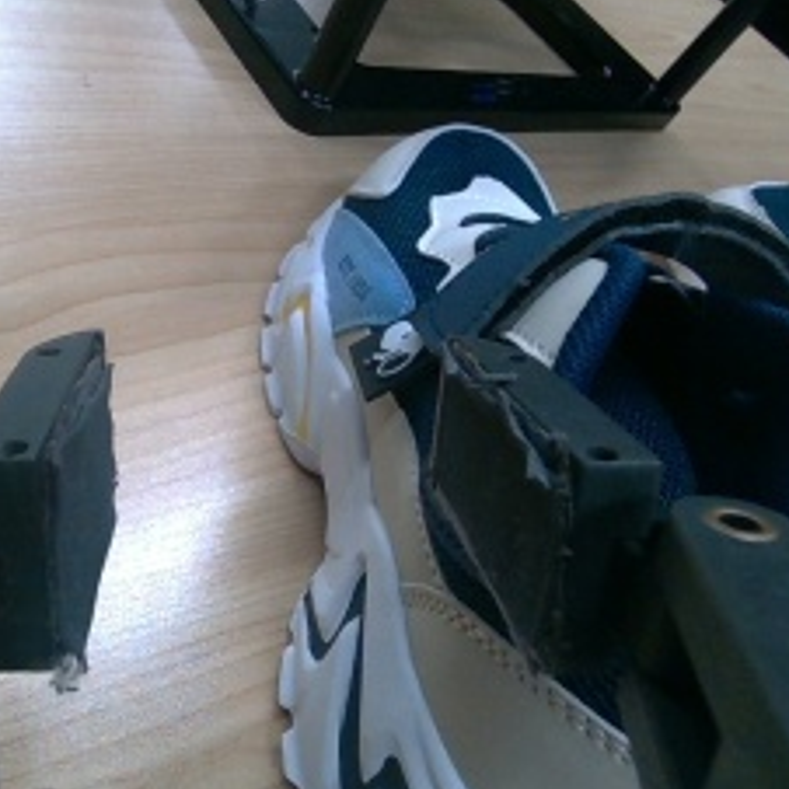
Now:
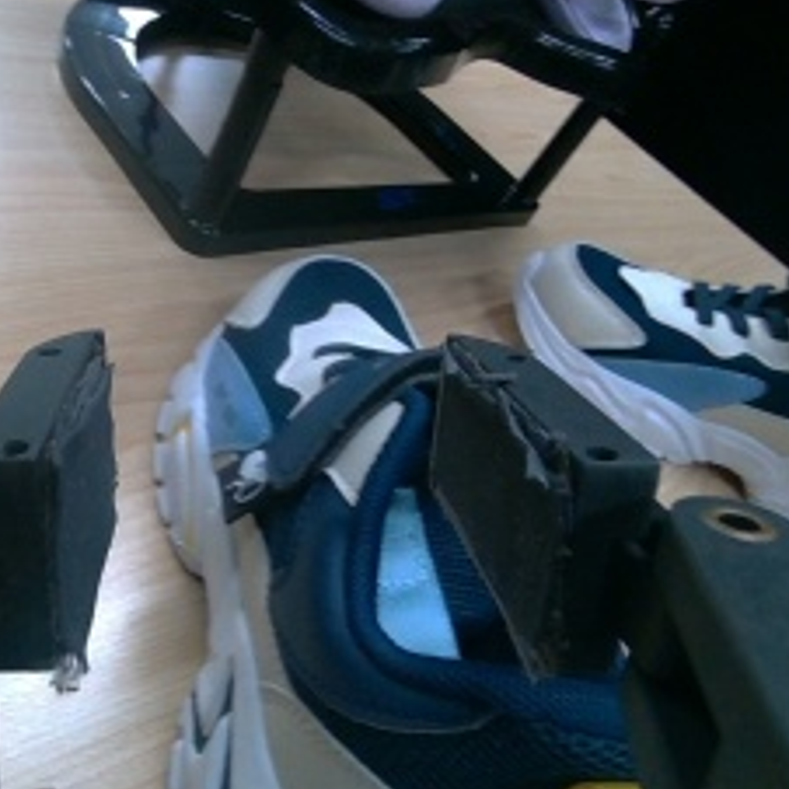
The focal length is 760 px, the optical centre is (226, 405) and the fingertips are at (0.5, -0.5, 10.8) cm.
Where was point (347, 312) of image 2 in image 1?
[489, 186]
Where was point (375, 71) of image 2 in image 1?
out of view
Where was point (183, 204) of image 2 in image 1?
[294, 75]
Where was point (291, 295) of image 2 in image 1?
[426, 163]
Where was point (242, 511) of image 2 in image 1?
[384, 388]
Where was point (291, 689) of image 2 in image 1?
[448, 590]
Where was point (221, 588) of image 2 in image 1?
[345, 480]
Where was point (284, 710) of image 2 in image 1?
[437, 615]
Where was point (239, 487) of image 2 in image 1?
[381, 360]
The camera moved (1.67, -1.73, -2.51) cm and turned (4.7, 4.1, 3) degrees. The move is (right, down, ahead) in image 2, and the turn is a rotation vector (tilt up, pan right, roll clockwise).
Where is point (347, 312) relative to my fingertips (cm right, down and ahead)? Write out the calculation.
Same point in image 1: (489, 186)
Lens distortion: small
With the camera's turn undone = (489, 186) rotated by (-4.7, -4.1, -3) degrees = (415, 245)
Disparity in x = 415 - 347 = 68 px
Pixels from centre = 415 - 226 = 189 px
Depth = (focal length · move right - pixels from centre · move ahead) / disparity = (760 · 1.67 - 189 · (-2.51)) / 68 = (1269.2 - (-474.39)) / 68 = 1743.59 / 68 = 25.6 cm
Right of the camera = (x - centre x) · depth / focal length = (347 - 226) · 25.6 / 760 = 4.1 cm
Down from the camera = (y - centre y) · depth / focal length = (312 - 405) · 25.6 / 760 = -3.1 cm
Offset = (right, down, depth) - fingertips = (4.1, -3.1, 25.6) - (0.5, -0.5, 10.8) = (3.6, -2.6, 14.8) cm
Between the fingers? no
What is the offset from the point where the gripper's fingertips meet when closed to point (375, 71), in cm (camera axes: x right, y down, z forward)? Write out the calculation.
Same point in image 1: out of view, so can't triangulate
Depth by eye ≈ 26.9 cm
Right of the camera = (x - centre x) · depth / focal length = (375 - 226) · 26.9 / 760 = 5.3 cm
Down from the camera = (y - centre y) · depth / focal length = (71 - 405) · 26.9 / 760 = -11.8 cm
Offset = (right, down, depth) - fingertips = (5.3, -11.8, 26.9) - (0.5, -0.5, 10.8) = (4.8, -11.3, 16.1) cm
Between the fingers? no
